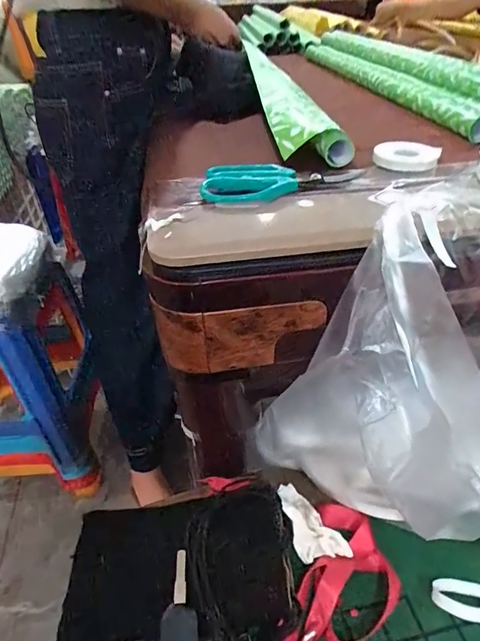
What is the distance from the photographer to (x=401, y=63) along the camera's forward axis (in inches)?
25.72

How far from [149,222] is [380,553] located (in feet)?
1.15

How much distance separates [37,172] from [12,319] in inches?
45.44

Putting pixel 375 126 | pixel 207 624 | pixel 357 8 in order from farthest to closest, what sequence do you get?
pixel 357 8 → pixel 375 126 → pixel 207 624

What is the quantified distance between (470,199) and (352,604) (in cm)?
35.2

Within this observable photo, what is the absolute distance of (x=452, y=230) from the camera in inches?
12.82

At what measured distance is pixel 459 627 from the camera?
340 mm

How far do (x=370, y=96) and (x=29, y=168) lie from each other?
1.33 m

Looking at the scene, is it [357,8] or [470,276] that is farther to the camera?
[357,8]

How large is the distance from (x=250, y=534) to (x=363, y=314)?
0.22m

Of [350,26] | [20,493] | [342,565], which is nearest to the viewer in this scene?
[342,565]

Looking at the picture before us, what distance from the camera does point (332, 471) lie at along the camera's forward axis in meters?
0.38

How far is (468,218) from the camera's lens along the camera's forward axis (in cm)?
33.0

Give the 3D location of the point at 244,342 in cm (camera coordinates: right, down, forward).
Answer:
(0.4, 1.8, 35.6)

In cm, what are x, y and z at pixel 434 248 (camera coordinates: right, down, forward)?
(15.1, -5.6, 32.9)

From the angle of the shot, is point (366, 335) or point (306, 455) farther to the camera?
point (306, 455)

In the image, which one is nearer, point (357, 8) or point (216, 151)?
point (216, 151)

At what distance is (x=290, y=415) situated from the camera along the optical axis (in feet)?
1.22

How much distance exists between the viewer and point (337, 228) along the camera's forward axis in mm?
330

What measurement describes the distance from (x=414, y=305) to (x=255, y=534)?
0.24m

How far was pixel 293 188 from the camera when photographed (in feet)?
1.22

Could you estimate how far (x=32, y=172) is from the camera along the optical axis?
1.58 meters

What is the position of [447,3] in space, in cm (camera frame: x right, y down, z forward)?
(59.9, -91.3, 121.6)
